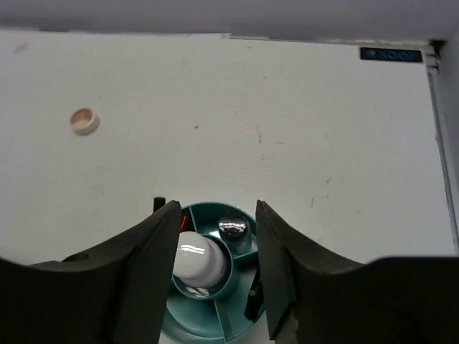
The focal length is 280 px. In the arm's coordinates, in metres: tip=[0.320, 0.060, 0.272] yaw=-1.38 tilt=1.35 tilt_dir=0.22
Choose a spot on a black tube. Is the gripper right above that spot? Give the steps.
Black tube: pixel (253, 302)
Spot straight below the gripper: (240, 261)
Error right in the image ~ 0.012 m
Error up in the image ~ -0.039 m
Image right, in the arm's axes = (cos(yaw), sin(yaw)) = (cos(-1.38), sin(-1.38)) = (0.190, -0.982)
Image up, in the arm's axes = (-sin(yaw), cos(yaw)) = (0.982, 0.190)
Move = error right * image right + error up * image up = 0.012 * (0.190, -0.982) + (-0.039) * (0.982, 0.190) = (-0.036, -0.019) m
Goal = tip + move = (0.320, 0.060) + (-0.036, -0.019) = (0.284, 0.041) m
Length of the move = sqrt((-0.036)**2 + (-0.019)**2) = 0.041 m
Lined up (within 0.02 m)? 0.041 >= 0.02, so no
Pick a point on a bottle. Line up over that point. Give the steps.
Bottle: pixel (197, 261)
Spot straight below the gripper: (240, 261)
Error right in the image ~ -0.026 m
Error up in the image ~ -0.016 m
Image right, in the arm's axes = (cos(yaw), sin(yaw)) = (cos(-1.38), sin(-1.38)) = (0.190, -0.982)
Image up, in the arm's axes = (-sin(yaw), cos(yaw)) = (0.982, 0.190)
Move = error right * image right + error up * image up = -0.026 * (0.190, -0.982) + (-0.016) * (0.982, 0.190) = (-0.021, 0.022) m
Goal = tip + move = (0.320, 0.060) + (-0.021, 0.022) = (0.299, 0.082) m
Length of the move = sqrt((-0.021)**2 + 0.022**2) = 0.030 m
Lined up already (within 0.02 m)? 0.030 >= 0.02, so no
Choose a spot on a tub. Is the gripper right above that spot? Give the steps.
Tub: pixel (191, 319)
Spot straight below the gripper: (240, 261)
Error right in the image ~ -0.064 m
Error up in the image ~ -0.058 m
Image right, in the arm's axes = (cos(yaw), sin(yaw)) = (cos(-1.38), sin(-1.38)) = (0.190, -0.982)
Image up, in the arm's axes = (-sin(yaw), cos(yaw)) = (0.982, 0.190)
Move = error right * image right + error up * image up = -0.064 * (0.190, -0.982) + (-0.058) * (0.982, 0.190) = (-0.069, 0.052) m
Goal = tip + move = (0.320, 0.060) + (-0.069, 0.052) = (0.251, 0.112) m
Length of the move = sqrt((-0.069)**2 + 0.052**2) = 0.086 m
Lined up (within 0.02 m)? 0.086 >= 0.02, so no
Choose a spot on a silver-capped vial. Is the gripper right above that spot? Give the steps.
Silver-capped vial: pixel (233, 228)
Spot straight below the gripper: (240, 261)
Error right in the image ~ -0.005 m
Error up in the image ~ 0.027 m
Image right, in the arm's axes = (cos(yaw), sin(yaw)) = (cos(-1.38), sin(-1.38)) = (0.190, -0.982)
Image up, in the arm's axes = (-sin(yaw), cos(yaw)) = (0.982, 0.190)
Move = error right * image right + error up * image up = -0.005 * (0.190, -0.982) + 0.027 * (0.982, 0.190) = (0.026, 0.010) m
Goal = tip + move = (0.320, 0.060) + (0.026, 0.010) = (0.346, 0.070) m
Length of the move = sqrt(0.026**2 + 0.010**2) = 0.028 m
Lined up (within 0.02 m)? 0.028 >= 0.02, so no
